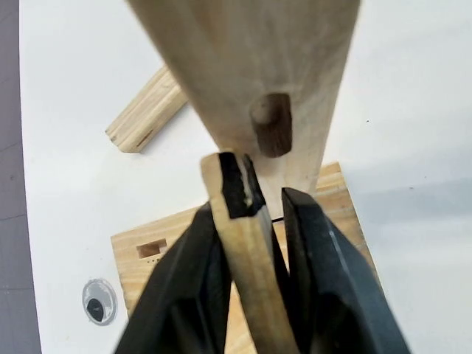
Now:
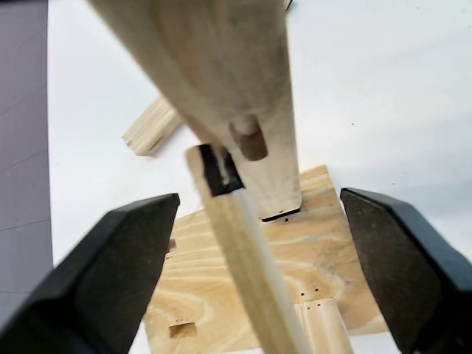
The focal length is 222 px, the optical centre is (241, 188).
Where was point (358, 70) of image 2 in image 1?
[372, 59]
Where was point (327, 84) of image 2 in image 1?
hidden
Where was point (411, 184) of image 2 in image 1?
[430, 186]
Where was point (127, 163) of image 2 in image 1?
[112, 160]
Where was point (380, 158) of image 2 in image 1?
[397, 157]
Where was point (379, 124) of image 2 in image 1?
[396, 119]
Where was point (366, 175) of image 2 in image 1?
[381, 176]
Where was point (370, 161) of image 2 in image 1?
[386, 160]
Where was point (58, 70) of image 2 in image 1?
[32, 55]
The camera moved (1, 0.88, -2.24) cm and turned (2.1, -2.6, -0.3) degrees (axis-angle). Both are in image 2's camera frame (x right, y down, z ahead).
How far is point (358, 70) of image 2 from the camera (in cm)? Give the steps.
Same point in image 1: (372, 59)
Lens distortion: small
With the camera's turn undone = (372, 59) rotated by (-2.1, 2.6, 0.3) degrees = (384, 67)
Disparity in x = 384 - 358 = 26 px
Pixels from centre = 384 - 241 = 143 px
Depth = (focal length * move right - pixels from centre * move ahead) / disparity = (222 * 1 - 143 * (-2.24)) / 26 = (222 - (-320.32)) / 26 = 542.32 / 26 = 20.9 cm
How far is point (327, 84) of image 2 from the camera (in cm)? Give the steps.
Same point in image 1: hidden, so can't triangulate
Depth ≈ 21.3 cm
